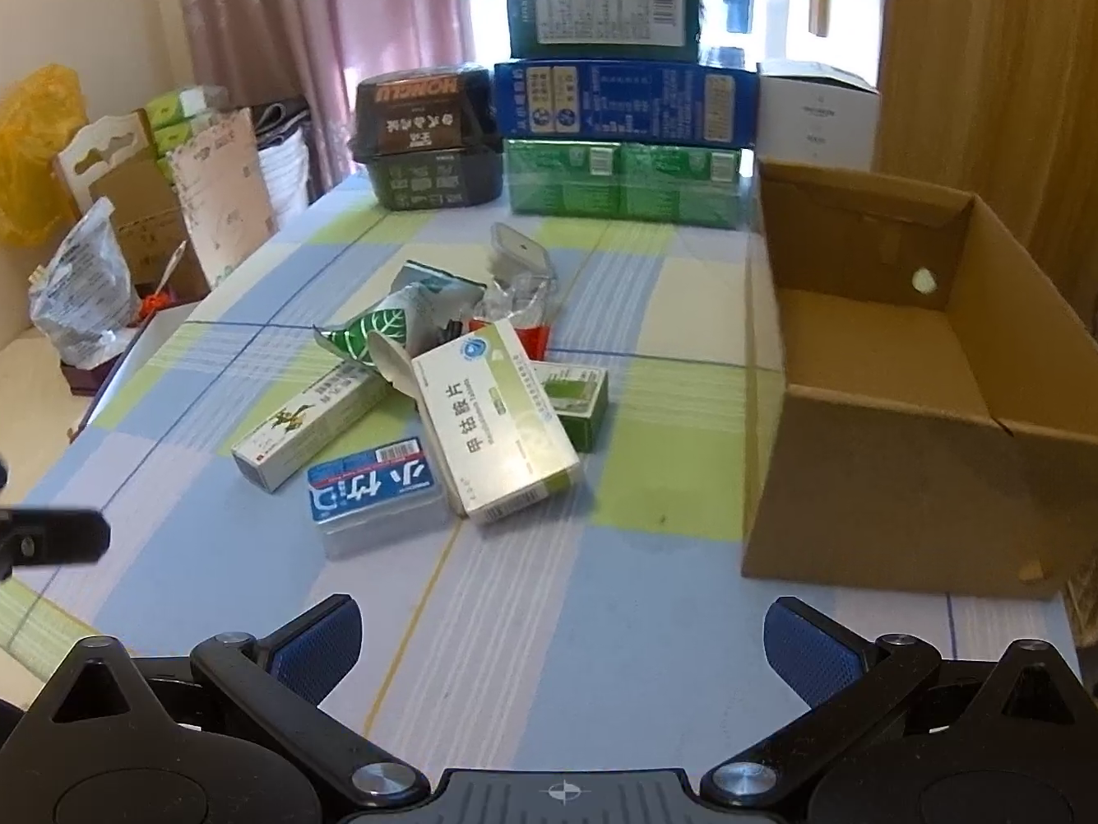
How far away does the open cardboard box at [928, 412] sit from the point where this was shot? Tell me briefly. Depth: 0.224 m.
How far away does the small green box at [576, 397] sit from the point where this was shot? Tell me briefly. Depth: 0.397 m.
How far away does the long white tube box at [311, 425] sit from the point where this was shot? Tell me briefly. Depth: 0.399 m.
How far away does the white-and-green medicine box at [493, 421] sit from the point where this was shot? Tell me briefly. Depth: 0.362 m.
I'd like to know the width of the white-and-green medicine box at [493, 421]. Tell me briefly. roughly 0.076 m
